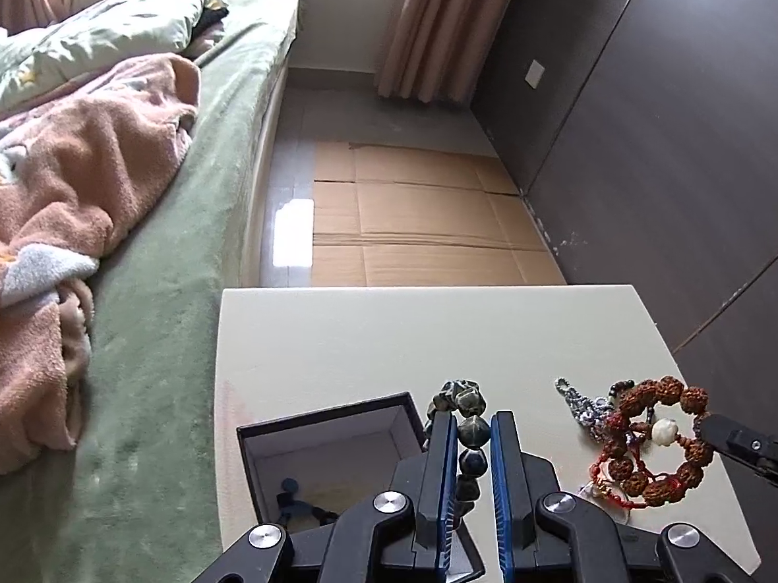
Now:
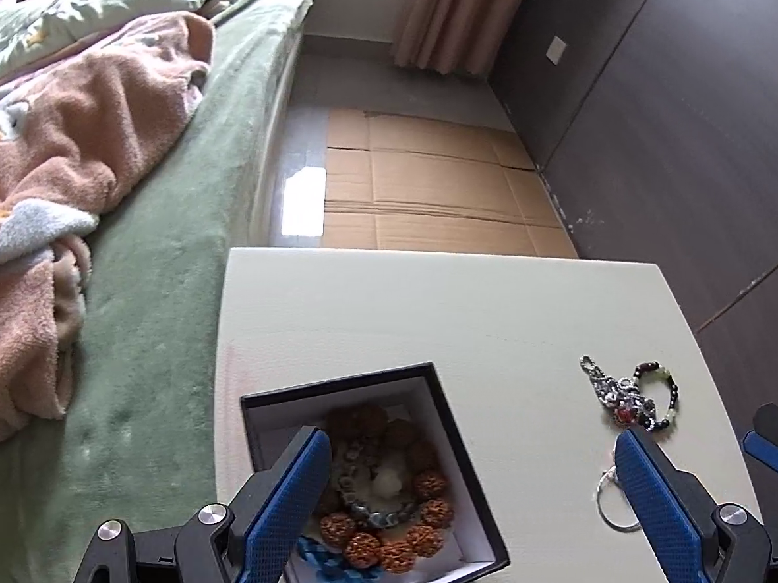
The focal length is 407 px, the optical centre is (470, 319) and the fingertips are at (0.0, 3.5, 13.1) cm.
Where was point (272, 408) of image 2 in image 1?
[267, 437]
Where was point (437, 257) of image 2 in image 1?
[421, 291]
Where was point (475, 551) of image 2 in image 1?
[455, 563]
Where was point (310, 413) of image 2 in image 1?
[301, 441]
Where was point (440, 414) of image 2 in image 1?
[418, 439]
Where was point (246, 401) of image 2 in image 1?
[242, 431]
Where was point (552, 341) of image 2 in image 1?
[530, 366]
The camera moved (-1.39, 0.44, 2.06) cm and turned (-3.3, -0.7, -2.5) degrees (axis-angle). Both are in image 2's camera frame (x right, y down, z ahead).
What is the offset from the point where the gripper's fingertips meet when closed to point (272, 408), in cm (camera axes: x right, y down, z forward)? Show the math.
Match in image 1: (267, 437)
Lens distortion: too large to triangulate
Depth ≈ 18.2 cm
Right of the camera ≈ -9.9 cm
Down from the camera ≈ 4.4 cm
From the fingertips = (right, down, depth) - fingertips = (-9.9, 4.4, 18.2) - (0.0, 3.5, 13.1) = (-9.9, 0.9, 5.1) cm
Would closing now pinch that exact spot? no
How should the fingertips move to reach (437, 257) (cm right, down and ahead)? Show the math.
Match in image 1: (421, 291)
Lens distortion: small
Corrected for the turn = (421, 291) rotated by (3.3, 0.7, 2.5) degrees = (428, 265)
Shift in x = 428 - 437 = -9 px, too small to triangulate
Depth ≈ 33.1 cm
Right of the camera = (x - centre x) · depth / focal length = (437 - 470) · 33.1 / 407 = -2.7 cm
Down from the camera = (y - centre y) · depth / focal length = (257 - 319) · 33.1 / 407 = -5.0 cm
From the fingertips = (right, down, depth) - fingertips = (-2.7, -5.0, 33.1) - (0.0, 3.5, 13.1) = (-2.7, -8.5, 20.0) cm
Would closing now pinch that exact spot? no
